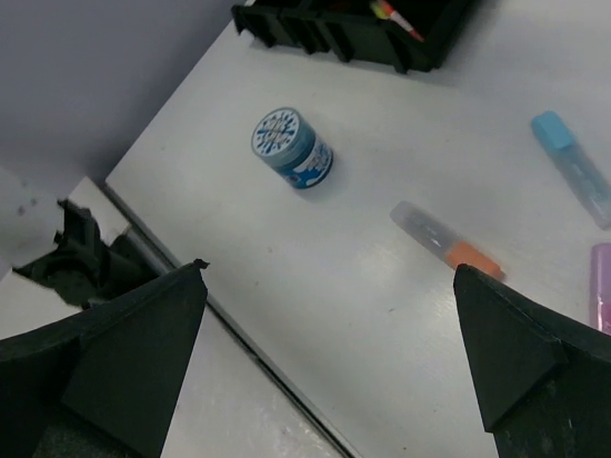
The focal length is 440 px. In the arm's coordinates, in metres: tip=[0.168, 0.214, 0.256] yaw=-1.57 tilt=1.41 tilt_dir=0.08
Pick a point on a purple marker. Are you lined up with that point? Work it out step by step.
Purple marker: pixel (610, 277)
Where the gripper would land if it went straight down: (485, 382)
Offset right in the picture ≈ 0.101 m
Offset up in the picture ≈ 0.061 m
Picture right, in the arm's axes = (cos(yaw), sin(yaw)) = (cos(-1.57), sin(-1.57)) = (0.001, -1.000)
Picture up, in the arm's axes = (-sin(yaw), cos(yaw)) = (1.000, 0.001)
Move = offset right × picture right + offset up × picture up = 0.101 × (0.001, -1.000) + 0.061 × (1.000, 0.001) = (0.061, -0.101) m
New position = tip + move = (0.168, 0.214) + (0.061, -0.101) = (0.229, 0.113) m
Distance to move = √(0.061² + (-0.101)²) = 0.118 m
Lined up (within 0.02 m)? 0.118 ≥ 0.02, so no
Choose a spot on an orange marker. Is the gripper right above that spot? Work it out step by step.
Orange marker: pixel (418, 222)
Where the gripper would land if it went straight down: (485, 382)
Offset right in the picture ≈ -0.039 m
Offset up in the picture ≈ 0.146 m
Picture right, in the arm's axes = (cos(yaw), sin(yaw)) = (cos(-1.57), sin(-1.57)) = (0.001, -1.000)
Picture up, in the arm's axes = (-sin(yaw), cos(yaw)) = (1.000, 0.001)
Move = offset right × picture right + offset up × picture up = -0.039 × (0.001, -1.000) + 0.146 × (1.000, 0.001) = (0.146, 0.039) m
New position = tip + move = (0.168, 0.214) + (0.146, 0.039) = (0.314, 0.253) m
Distance to move = √(0.146² + 0.039²) = 0.151 m
Lined up (within 0.02 m)? 0.151 ≥ 0.02, so no
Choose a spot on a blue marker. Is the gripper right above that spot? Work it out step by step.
Blue marker: pixel (586, 180)
Where the gripper would land if it went straight down: (485, 382)
Offset right in the picture ≈ 0.106 m
Offset up in the picture ≈ 0.144 m
Picture right, in the arm's axes = (cos(yaw), sin(yaw)) = (cos(-1.57), sin(-1.57)) = (0.001, -1.000)
Picture up, in the arm's axes = (-sin(yaw), cos(yaw)) = (1.000, 0.001)
Move = offset right × picture right + offset up × picture up = 0.106 × (0.001, -1.000) + 0.144 × (1.000, 0.001) = (0.144, -0.106) m
New position = tip + move = (0.168, 0.214) + (0.144, -0.106) = (0.312, 0.108) m
Distance to move = √(0.144² + (-0.106)²) = 0.179 m
Lined up (within 0.02 m)? 0.179 ≥ 0.02, so no
